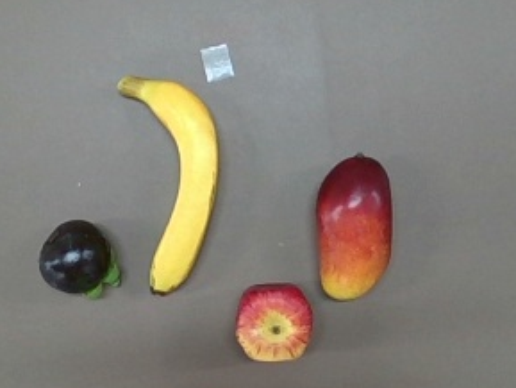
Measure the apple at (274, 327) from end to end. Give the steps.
True size ≈ 6.3 cm
Edge pixels: (274, 283), (274, 360)
Size in pixels = 360 − 283 = 77 px
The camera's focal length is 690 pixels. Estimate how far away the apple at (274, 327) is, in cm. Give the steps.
Depth = focal length × true size / size in pixels = 690 × 6.3 / 77 = 56.5 cm
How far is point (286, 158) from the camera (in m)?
0.615
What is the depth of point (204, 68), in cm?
61.2
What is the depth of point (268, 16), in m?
0.607
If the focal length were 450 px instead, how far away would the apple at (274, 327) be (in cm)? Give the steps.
Depth = focal length × true size / size in pixels = 450 × 6.3 / 77 = 36.8 cm
